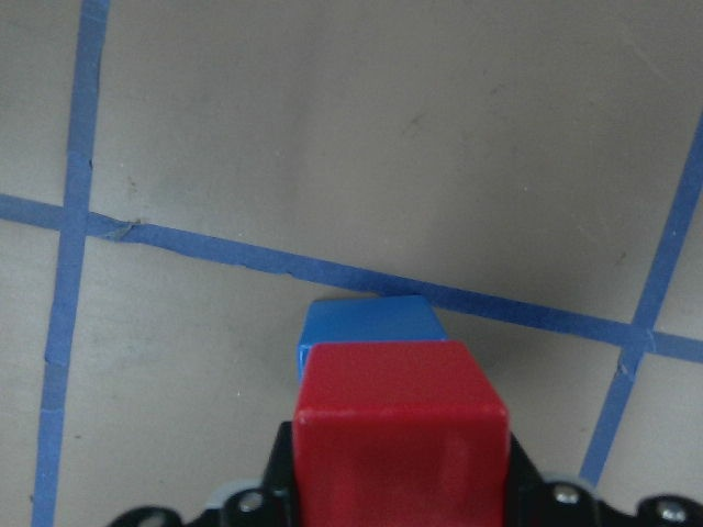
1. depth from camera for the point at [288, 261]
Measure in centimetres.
roughly 20.6 cm
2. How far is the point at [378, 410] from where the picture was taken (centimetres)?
roughly 11.9 cm
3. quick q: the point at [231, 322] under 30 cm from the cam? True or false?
true
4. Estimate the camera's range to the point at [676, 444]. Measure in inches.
roughly 8.9 in
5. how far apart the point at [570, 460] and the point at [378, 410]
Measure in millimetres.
roughly 152 mm
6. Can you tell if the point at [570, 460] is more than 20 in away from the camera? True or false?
false
